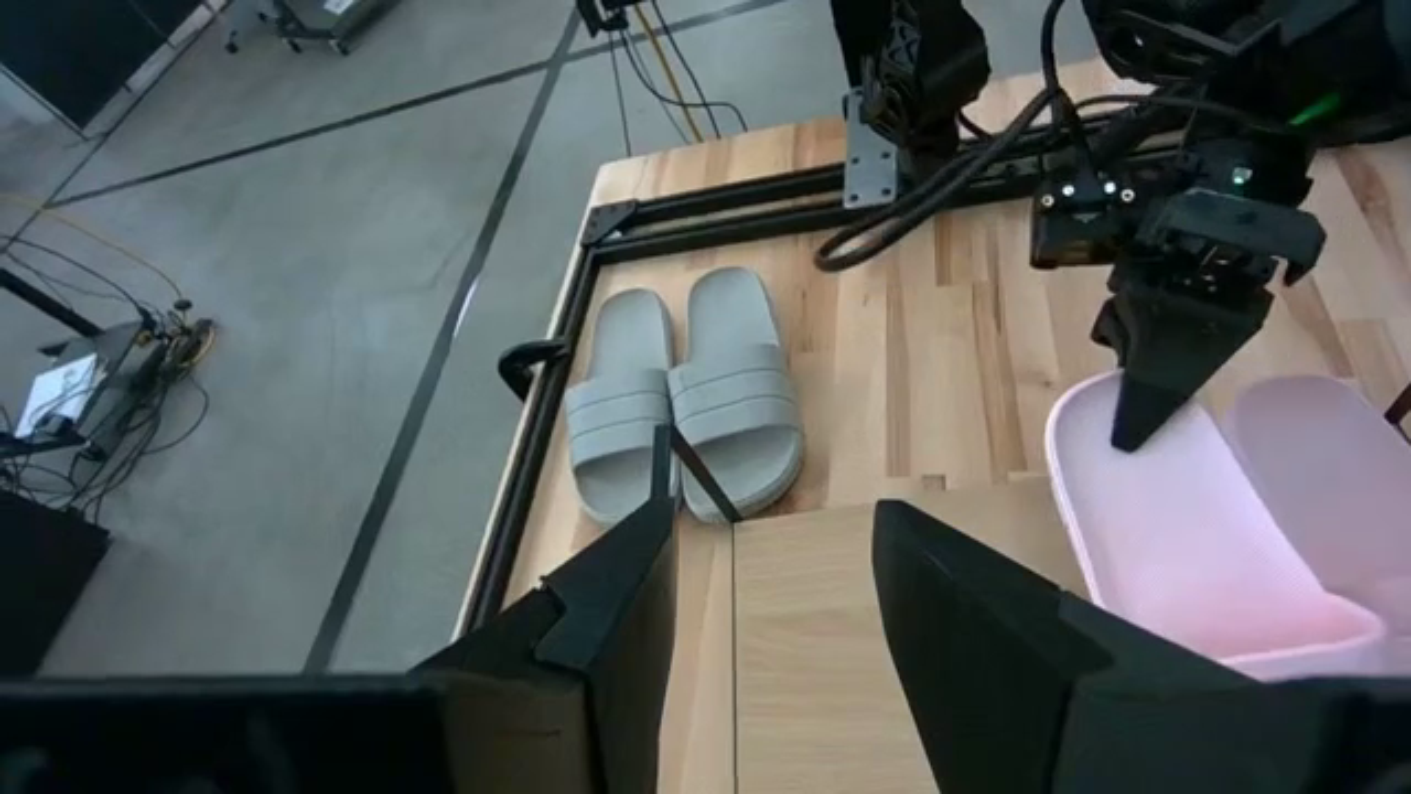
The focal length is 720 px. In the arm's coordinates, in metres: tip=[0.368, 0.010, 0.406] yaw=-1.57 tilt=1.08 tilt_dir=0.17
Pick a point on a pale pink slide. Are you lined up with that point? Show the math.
Pale pink slide: pixel (1193, 563)
Where the gripper would land if lowered vertically: below the picture
Gap right in the picture: about 0.135 m
Gap up in the picture: about 0.094 m
Picture right, in the arm's axes = (cos(yaw), sin(yaw)) = (cos(-1.57), sin(-1.57)) = (0.001, -1.000)
Picture up, in the arm's axes = (-sin(yaw), cos(yaw)) = (1.000, 0.001)
Move = gap right * picture right + gap up * picture up = 0.135 * (0.001, -1.000) + 0.094 * (1.000, 0.001) = (0.094, -0.135) m
Target = tip + move = (0.368, 0.010) + (0.094, -0.135) = (0.462, -0.125) m
Length of the move = sqrt(0.094^2 + (-0.135)^2) = 0.165 m
Lined up (within 0.02 m)? 0.165 >= 0.02, so no
